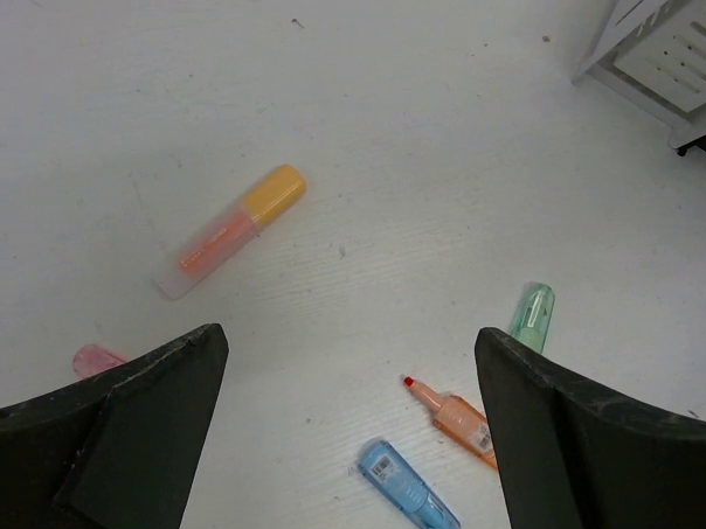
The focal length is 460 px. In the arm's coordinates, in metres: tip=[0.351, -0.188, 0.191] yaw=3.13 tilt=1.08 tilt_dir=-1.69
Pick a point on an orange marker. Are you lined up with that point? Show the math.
Orange marker: pixel (456, 417)
Spot straight below the gripper: (309, 352)
Offset right in the image ≈ 0.101 m
Offset up in the image ≈ -0.044 m
Image right, in the arm's axes = (cos(yaw), sin(yaw)) = (cos(3.13), sin(3.13)) = (-1.000, 0.012)
Image up, in the arm's axes = (-sin(yaw), cos(yaw)) = (-0.012, -1.000)
Move = offset right × image right + offset up × image up = 0.101 × (-1.000, 0.012) + (-0.044) × (-0.012, -1.000) = (-0.100, 0.045) m
New position = tip + move = (0.351, -0.188) + (-0.100, 0.045) = (0.251, -0.143) m
Distance to move = √((-0.100)² + 0.045²) = 0.110 m
Lined up (within 0.02 m)? 0.110 ≥ 0.02, so no
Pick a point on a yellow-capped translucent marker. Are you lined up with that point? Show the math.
Yellow-capped translucent marker: pixel (265, 201)
Spot straight below the gripper: (309, 352)
Offset right in the image ≈ -0.033 m
Offset up in the image ≈ 0.100 m
Image right, in the arm's axes = (cos(yaw), sin(yaw)) = (cos(3.13), sin(3.13)) = (-1.000, 0.012)
Image up, in the arm's axes = (-sin(yaw), cos(yaw)) = (-0.012, -1.000)
Move = offset right × image right + offset up × image up = -0.033 × (-1.000, 0.012) + 0.100 × (-0.012, -1.000) = (0.032, -0.100) m
New position = tip + move = (0.351, -0.188) + (0.032, -0.100) = (0.383, -0.288) m
Distance to move = √(0.032² + (-0.100)²) = 0.105 m
Lined up (within 0.02 m)? 0.105 ≥ 0.02, so no
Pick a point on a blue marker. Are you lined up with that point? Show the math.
Blue marker: pixel (382, 466)
Spot straight below the gripper: (309, 352)
Offset right in the image ≈ 0.049 m
Offset up in the image ≈ -0.074 m
Image right, in the arm's axes = (cos(yaw), sin(yaw)) = (cos(3.13), sin(3.13)) = (-1.000, 0.012)
Image up, in the arm's axes = (-sin(yaw), cos(yaw)) = (-0.012, -1.000)
Move = offset right × image right + offset up × image up = 0.049 × (-1.000, 0.012) + (-0.074) × (-0.012, -1.000) = (-0.048, 0.075) m
New position = tip + move = (0.351, -0.188) + (-0.048, 0.075) = (0.303, -0.113) m
Distance to move = √((-0.048)² + 0.075²) = 0.089 m
Lined up (within 0.02 m)? 0.089 ≥ 0.02, so no
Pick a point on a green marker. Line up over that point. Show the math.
Green marker: pixel (531, 321)
Spot straight below the gripper: (309, 352)
Offset right in the image ≈ 0.161 m
Offset up in the image ≈ 0.024 m
Image right, in the arm's axes = (cos(yaw), sin(yaw)) = (cos(3.13), sin(3.13)) = (-1.000, 0.012)
Image up, in the arm's axes = (-sin(yaw), cos(yaw)) = (-0.012, -1.000)
Move = offset right × image right + offset up × image up = 0.161 × (-1.000, 0.012) + 0.024 × (-0.012, -1.000) = (-0.161, -0.022) m
New position = tip + move = (0.351, -0.188) + (-0.161, -0.022) = (0.190, -0.210) m
Distance to move = √((-0.161)² + (-0.022)²) = 0.162 m
Lined up before moving (within 0.02 m)? 0.162 ≥ 0.02, so no
